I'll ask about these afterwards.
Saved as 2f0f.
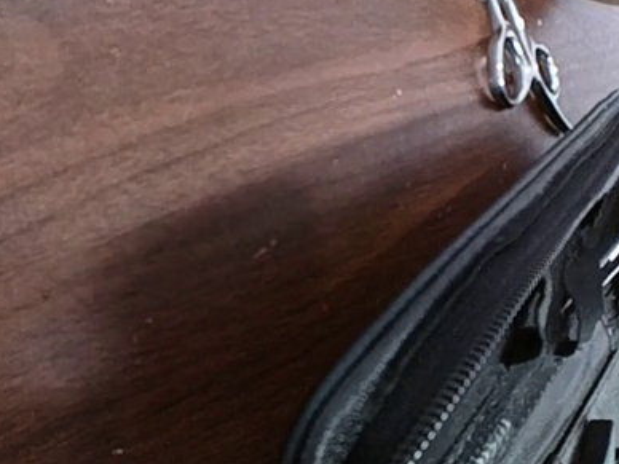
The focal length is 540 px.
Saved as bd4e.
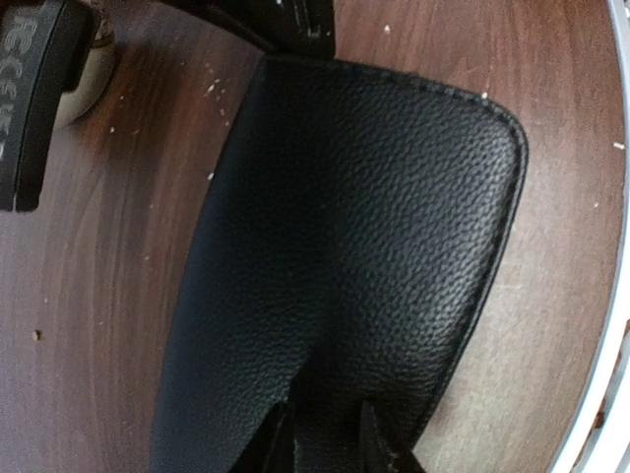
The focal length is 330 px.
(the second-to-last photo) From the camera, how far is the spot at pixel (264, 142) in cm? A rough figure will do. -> 12 cm
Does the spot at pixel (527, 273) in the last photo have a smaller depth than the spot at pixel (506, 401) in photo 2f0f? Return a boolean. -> true
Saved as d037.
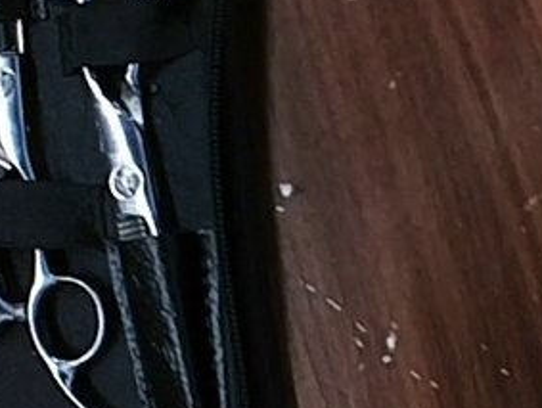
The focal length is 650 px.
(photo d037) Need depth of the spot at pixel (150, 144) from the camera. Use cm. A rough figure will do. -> 17 cm
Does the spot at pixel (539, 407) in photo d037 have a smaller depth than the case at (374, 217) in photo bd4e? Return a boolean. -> false
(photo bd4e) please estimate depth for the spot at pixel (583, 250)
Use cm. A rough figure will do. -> 11 cm
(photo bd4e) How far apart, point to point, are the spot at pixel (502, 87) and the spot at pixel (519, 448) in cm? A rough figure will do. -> 16 cm
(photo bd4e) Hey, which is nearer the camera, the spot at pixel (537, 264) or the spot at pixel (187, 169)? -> the spot at pixel (537, 264)
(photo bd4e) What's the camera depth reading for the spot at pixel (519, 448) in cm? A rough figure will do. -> 11 cm
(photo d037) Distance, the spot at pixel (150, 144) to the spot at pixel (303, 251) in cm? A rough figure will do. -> 5 cm
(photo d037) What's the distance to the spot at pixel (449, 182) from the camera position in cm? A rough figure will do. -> 17 cm
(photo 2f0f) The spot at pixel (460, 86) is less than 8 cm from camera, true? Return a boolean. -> false
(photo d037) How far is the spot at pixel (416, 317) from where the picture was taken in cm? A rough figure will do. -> 17 cm
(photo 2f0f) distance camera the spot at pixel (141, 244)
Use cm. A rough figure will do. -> 10 cm
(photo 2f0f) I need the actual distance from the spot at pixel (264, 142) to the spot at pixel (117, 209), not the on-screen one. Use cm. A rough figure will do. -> 4 cm
